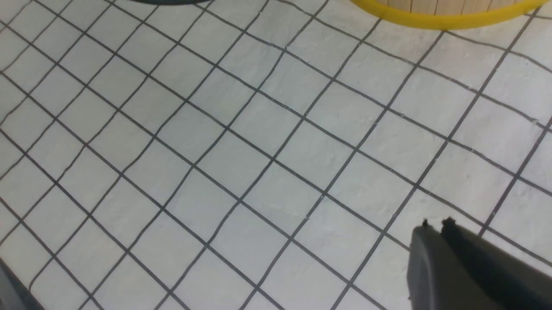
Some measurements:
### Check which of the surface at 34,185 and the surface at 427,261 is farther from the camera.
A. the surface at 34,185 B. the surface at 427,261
A.

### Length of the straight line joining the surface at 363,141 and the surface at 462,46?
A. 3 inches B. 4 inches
B.

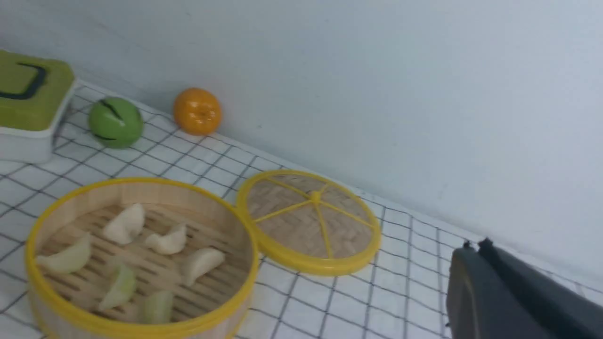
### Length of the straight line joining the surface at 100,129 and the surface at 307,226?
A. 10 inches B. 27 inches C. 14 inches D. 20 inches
C.

